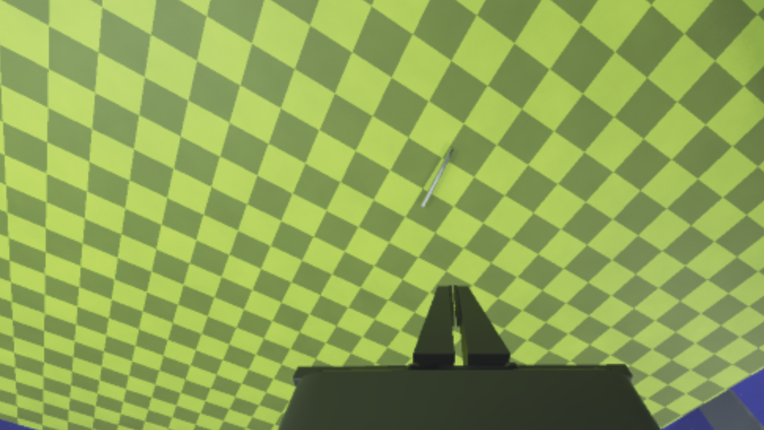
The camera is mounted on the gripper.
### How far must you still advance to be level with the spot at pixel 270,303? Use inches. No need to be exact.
around 5 in

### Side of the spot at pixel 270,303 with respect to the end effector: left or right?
left

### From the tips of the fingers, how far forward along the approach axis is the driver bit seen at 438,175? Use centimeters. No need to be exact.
around 11 cm

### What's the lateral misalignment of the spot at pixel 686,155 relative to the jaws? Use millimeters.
179 mm to the right

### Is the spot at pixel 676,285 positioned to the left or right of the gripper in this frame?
right

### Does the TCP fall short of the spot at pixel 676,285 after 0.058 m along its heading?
yes

